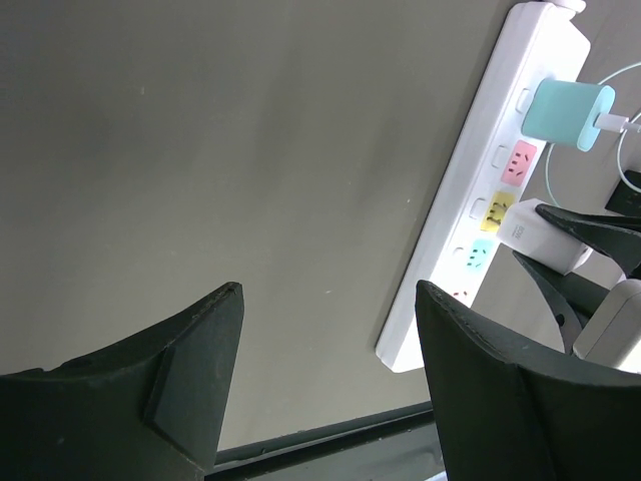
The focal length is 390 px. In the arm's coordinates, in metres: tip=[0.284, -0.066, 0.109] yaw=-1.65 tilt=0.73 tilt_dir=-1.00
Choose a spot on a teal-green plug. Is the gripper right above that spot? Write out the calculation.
Teal-green plug: at (564, 110)
Where the gripper would land: (231, 214)
Error right in the picture ≈ 0.223 m
Error up in the picture ≈ 0.044 m
Picture right, in the arm's axes = (cos(yaw), sin(yaw)) = (cos(-1.65), sin(-1.65)) = (-0.079, -0.997)
Picture up, in the arm's axes = (-sin(yaw), cos(yaw)) = (0.997, -0.079)
Move = error right · picture right + error up · picture up = 0.223 · (-0.079, -0.997) + 0.044 · (0.997, -0.079) = (0.026, -0.226) m
New position = tip + move = (0.284, -0.066) + (0.026, -0.226) = (0.310, -0.292) m
Length of the move = √(0.026² + (-0.226)²) = 0.227 m
Lined up (within 0.02 m)? 0.227 ≥ 0.02, so no
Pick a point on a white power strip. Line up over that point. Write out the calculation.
White power strip: at (539, 45)
Where the gripper would land: (231, 214)
Error right in the picture ≈ 0.217 m
Error up in the picture ≈ 0.084 m
Picture right, in the arm's axes = (cos(yaw), sin(yaw)) = (cos(-1.65), sin(-1.65)) = (-0.079, -0.997)
Picture up, in the arm's axes = (-sin(yaw), cos(yaw)) = (0.997, -0.079)
Move = error right · picture right + error up · picture up = 0.217 · (-0.079, -0.997) + 0.084 · (0.997, -0.079) = (0.067, -0.223) m
New position = tip + move = (0.284, -0.066) + (0.067, -0.223) = (0.351, -0.289) m
Length of the move = √(0.067² + (-0.223)²) = 0.233 m
Already lined up (within 0.02 m)? 0.233 ≥ 0.02, so no
